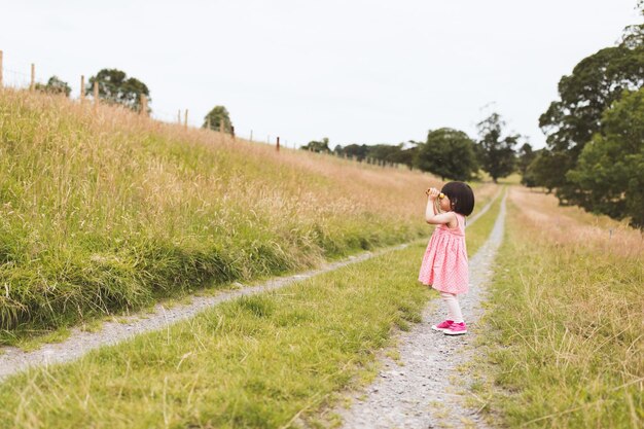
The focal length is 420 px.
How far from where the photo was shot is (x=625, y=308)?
15.9 feet

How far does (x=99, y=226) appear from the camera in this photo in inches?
236

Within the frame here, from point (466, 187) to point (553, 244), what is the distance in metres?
7.71

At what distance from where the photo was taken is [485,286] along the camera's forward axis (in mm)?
8141

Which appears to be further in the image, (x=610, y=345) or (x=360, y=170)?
(x=360, y=170)

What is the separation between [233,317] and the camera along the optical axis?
4578mm

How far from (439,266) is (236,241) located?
3.60m

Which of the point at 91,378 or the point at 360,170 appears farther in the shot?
the point at 360,170

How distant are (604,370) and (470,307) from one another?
3094 millimetres

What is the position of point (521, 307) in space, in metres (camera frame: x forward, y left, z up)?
(5.65, -2.67, -1.24)

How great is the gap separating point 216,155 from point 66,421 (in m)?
11.3

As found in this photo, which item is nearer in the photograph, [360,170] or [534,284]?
[534,284]

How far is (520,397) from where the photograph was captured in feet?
10.5

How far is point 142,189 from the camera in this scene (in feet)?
25.1

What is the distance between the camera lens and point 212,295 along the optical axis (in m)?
6.05

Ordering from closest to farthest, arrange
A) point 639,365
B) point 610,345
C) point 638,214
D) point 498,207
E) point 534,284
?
1. point 639,365
2. point 610,345
3. point 534,284
4. point 638,214
5. point 498,207

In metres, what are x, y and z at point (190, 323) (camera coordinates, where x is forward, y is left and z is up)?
(4.32, 1.34, -1.12)

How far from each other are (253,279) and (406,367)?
11.9 feet

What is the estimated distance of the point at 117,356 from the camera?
3408mm

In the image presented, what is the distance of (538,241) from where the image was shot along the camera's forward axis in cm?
1327

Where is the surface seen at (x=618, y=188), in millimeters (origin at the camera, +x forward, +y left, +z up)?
(18750, -13200, 1144)

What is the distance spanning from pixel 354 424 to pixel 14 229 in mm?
4688

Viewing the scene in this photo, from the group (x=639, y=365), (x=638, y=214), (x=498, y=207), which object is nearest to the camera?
(x=639, y=365)
